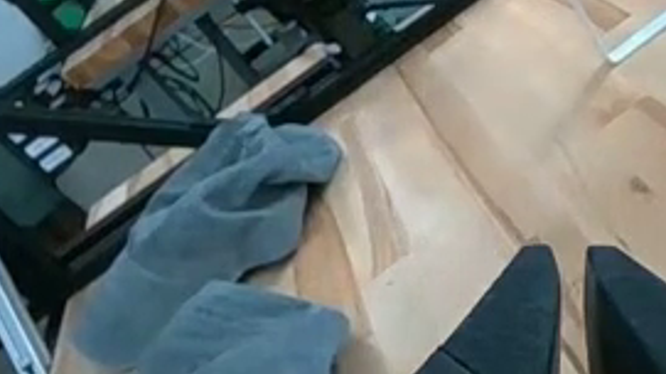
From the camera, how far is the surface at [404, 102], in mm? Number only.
689

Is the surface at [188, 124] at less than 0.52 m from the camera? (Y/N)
N

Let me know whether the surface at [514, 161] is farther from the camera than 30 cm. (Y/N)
Y

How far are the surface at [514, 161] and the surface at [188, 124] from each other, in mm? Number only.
376

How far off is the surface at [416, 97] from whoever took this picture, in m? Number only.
0.680

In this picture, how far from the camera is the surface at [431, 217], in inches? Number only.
21.1

